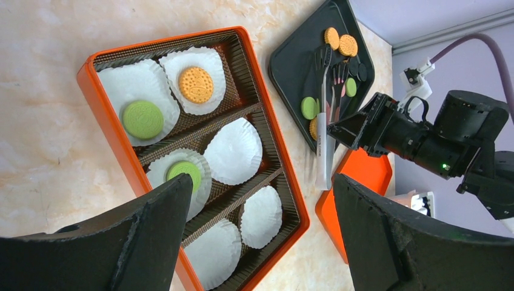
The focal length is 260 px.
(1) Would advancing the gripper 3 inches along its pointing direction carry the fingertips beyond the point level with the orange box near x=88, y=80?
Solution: no
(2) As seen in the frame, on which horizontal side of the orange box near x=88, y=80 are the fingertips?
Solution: right
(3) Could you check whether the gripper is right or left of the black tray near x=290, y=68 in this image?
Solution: left
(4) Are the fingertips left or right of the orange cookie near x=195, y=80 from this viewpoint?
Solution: right
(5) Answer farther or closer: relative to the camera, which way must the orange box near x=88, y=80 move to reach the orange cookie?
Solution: farther
